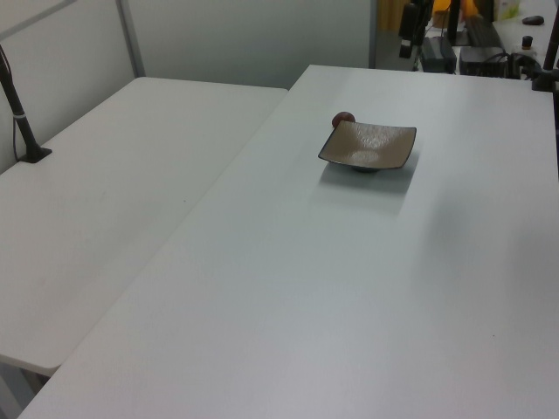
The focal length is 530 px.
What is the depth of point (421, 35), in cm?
110.3
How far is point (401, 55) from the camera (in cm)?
104.4
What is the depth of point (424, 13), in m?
1.014
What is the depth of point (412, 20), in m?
0.985
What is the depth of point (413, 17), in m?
0.982
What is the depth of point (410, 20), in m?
0.986
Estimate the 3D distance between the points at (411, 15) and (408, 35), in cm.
3.6
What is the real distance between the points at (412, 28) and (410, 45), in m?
0.046
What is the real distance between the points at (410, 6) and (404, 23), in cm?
3.0
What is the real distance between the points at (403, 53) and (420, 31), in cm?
10.1
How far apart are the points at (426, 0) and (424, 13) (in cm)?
3.5
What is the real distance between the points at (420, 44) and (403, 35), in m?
0.127
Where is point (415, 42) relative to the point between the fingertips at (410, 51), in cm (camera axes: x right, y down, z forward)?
1.7, -2.7, 3.0
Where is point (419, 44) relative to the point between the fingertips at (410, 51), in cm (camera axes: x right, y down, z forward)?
2.5, -2.3, 2.8
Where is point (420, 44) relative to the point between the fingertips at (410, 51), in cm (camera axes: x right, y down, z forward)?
2.7, -2.3, 2.7
